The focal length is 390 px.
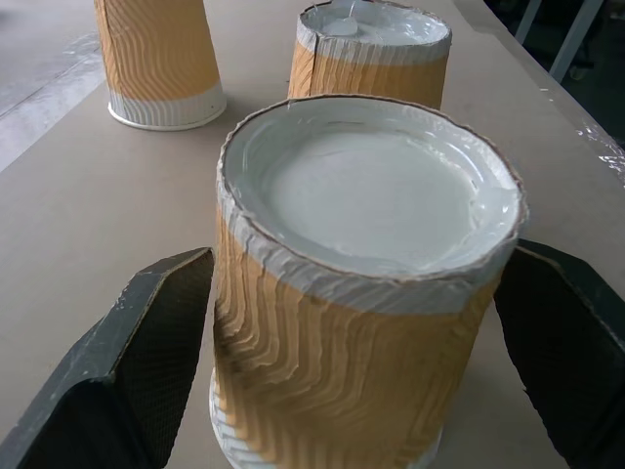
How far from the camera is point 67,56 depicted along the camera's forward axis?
0.29 metres

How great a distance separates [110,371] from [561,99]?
0.35 metres

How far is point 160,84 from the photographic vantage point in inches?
8.27

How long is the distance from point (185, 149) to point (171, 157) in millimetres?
10

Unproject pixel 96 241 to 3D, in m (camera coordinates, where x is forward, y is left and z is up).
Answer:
(0.157, 0.090, -0.003)

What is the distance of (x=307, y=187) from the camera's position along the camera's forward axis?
7.2 cm

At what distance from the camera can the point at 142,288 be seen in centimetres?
6.9

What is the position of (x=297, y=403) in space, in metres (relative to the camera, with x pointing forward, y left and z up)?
(0.069, 0.003, -0.030)

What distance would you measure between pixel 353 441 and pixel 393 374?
0.065ft

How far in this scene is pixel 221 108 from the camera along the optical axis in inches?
9.63

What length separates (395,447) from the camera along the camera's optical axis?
3.05 inches

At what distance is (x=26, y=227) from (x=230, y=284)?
0.475 ft

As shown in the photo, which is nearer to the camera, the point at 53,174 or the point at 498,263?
the point at 498,263

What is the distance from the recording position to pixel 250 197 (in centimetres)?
6.5

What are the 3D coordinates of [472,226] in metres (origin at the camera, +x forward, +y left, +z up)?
(0.066, -0.027, 0.002)

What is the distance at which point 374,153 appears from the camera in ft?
0.27

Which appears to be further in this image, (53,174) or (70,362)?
(53,174)

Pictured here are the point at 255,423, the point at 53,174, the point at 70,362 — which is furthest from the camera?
the point at 53,174

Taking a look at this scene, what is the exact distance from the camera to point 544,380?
0.236ft

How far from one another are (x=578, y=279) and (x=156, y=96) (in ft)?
0.71

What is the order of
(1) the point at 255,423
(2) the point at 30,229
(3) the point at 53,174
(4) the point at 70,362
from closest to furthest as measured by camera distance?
(4) the point at 70,362, (1) the point at 255,423, (2) the point at 30,229, (3) the point at 53,174

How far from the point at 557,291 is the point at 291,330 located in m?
0.05
